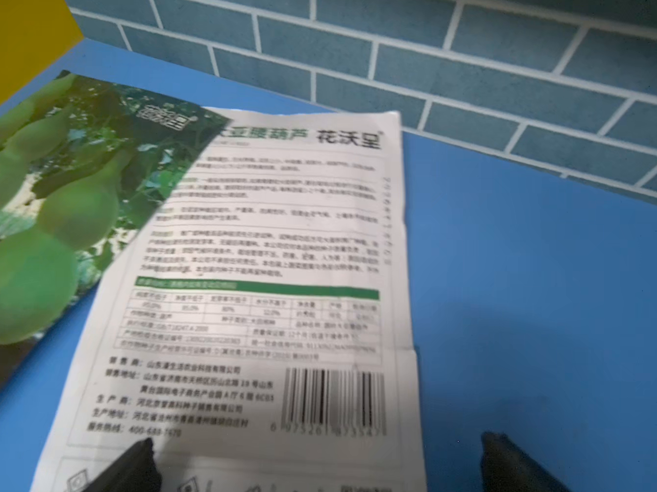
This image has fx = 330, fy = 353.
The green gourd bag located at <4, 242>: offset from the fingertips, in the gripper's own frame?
12.1 cm left, 3.7 cm up, 5.6 cm forward
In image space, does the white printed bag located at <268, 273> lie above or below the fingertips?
above
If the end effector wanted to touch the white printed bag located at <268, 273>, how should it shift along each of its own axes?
1.7 cm left, 2.8 cm up, 4.9 cm forward
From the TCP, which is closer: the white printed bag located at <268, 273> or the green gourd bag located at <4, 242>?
white printed bag
